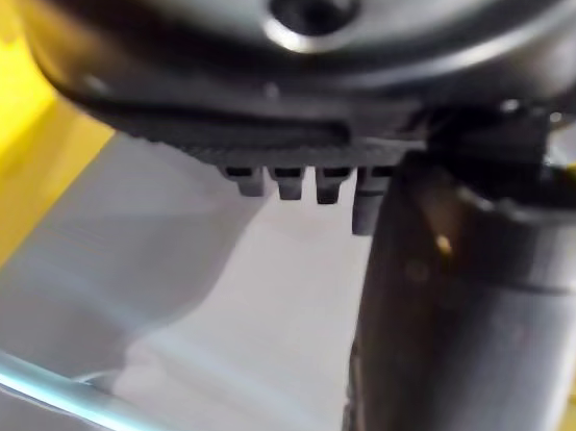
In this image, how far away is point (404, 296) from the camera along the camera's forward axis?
0.06 metres

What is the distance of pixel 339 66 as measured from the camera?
48 mm

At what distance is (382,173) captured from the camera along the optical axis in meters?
0.11

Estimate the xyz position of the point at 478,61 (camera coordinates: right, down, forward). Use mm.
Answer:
(28, -23, 45)

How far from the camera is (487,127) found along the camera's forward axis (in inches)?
1.94

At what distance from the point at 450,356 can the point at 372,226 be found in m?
0.09

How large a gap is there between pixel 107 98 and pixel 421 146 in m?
0.06

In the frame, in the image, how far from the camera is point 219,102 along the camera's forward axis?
52 mm

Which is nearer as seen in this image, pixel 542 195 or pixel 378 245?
pixel 542 195

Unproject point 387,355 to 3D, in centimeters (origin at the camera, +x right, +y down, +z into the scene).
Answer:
(2.0, 2.8, 5.9)

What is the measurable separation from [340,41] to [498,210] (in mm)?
34

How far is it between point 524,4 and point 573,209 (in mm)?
29

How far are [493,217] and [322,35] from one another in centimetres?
3.7

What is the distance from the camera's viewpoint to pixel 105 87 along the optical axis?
5.3 centimetres

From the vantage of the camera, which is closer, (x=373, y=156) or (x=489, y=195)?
(x=489, y=195)

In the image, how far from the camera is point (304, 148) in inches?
2.47

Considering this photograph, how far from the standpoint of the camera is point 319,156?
6.9 centimetres

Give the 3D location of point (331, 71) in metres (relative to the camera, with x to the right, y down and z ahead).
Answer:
(0.007, -0.022, 0.048)

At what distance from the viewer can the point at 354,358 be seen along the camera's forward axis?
0.235 ft

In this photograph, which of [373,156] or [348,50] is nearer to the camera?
[348,50]
